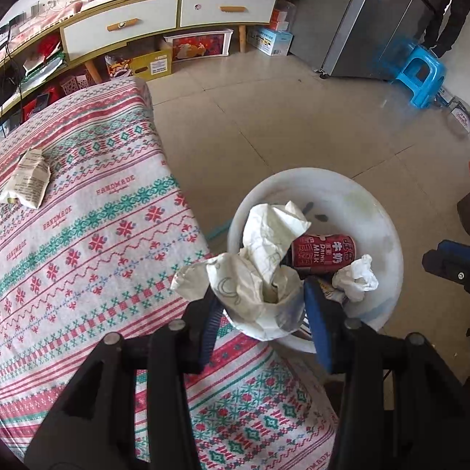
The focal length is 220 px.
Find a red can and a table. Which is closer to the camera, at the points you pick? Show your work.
Red can: at (323, 254), depth ≈ 25.7 cm
Table: at (74, 234), depth ≈ 14.1 cm
Depths: 14.1 < 25.7
Closer to the camera: table
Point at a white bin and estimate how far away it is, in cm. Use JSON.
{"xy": [390, 230], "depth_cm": 22.2}
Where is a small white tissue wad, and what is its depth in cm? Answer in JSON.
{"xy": [357, 278], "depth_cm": 20.3}
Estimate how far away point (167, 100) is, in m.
0.667
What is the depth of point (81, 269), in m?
0.132
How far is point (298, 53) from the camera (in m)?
0.976
